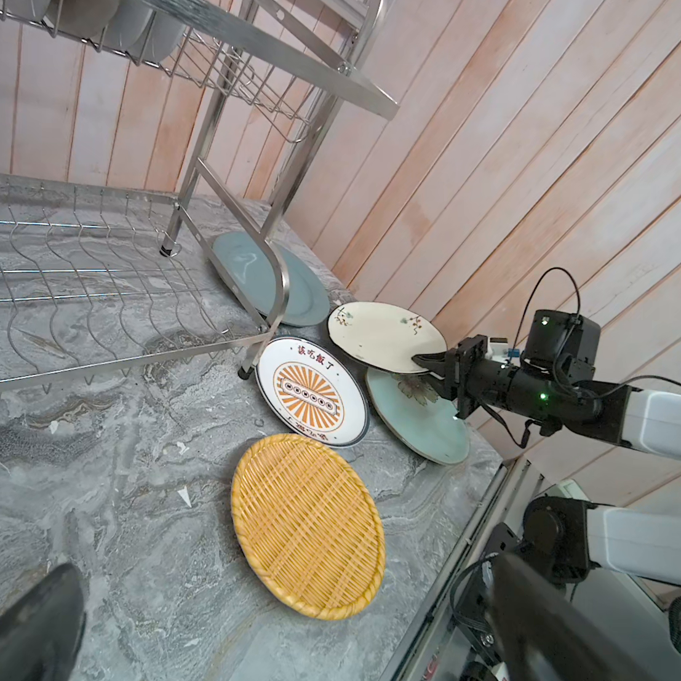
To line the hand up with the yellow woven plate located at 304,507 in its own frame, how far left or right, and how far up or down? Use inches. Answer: Go 0.9 inches right and 9.9 inches down.
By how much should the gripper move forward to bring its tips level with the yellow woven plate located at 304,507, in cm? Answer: Approximately 25.9 centimetres.
